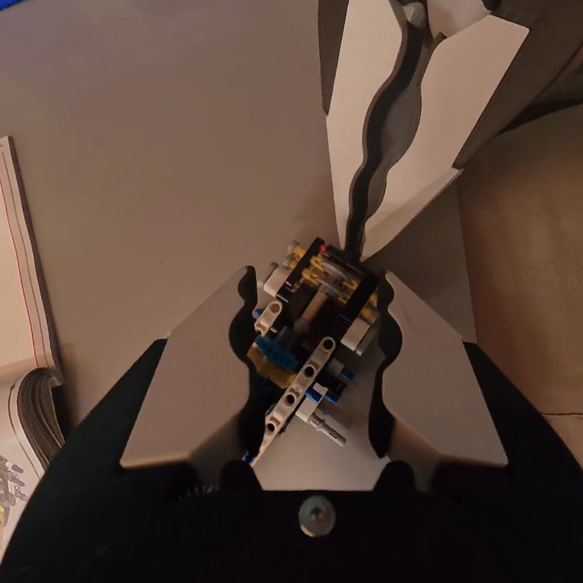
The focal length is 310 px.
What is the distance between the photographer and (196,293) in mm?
216

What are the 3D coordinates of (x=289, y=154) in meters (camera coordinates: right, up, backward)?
(0.001, 0.088, -0.208)

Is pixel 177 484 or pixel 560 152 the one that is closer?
pixel 177 484

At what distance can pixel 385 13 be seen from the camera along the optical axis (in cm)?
10.9

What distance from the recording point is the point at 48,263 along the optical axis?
0.251 metres

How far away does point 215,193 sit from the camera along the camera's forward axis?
0.720ft

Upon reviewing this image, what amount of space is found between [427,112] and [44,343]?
0.902ft

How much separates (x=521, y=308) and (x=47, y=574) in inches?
9.05

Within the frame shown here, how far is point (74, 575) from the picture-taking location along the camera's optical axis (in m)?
0.048

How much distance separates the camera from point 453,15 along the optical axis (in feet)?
0.369

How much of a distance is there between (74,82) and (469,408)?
1.098 ft

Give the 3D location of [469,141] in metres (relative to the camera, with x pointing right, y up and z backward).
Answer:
(0.063, 0.052, -0.105)

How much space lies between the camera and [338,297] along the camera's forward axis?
0.511 ft

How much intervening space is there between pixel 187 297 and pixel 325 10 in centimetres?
16.7

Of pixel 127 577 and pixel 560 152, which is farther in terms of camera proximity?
pixel 560 152

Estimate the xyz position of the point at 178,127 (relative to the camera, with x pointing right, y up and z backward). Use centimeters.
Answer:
(-7.6, 11.4, -23.2)

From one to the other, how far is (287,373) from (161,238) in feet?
0.460

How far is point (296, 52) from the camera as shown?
0.214 metres

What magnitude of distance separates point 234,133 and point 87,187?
4.62 inches

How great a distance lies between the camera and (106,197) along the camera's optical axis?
24.3 cm
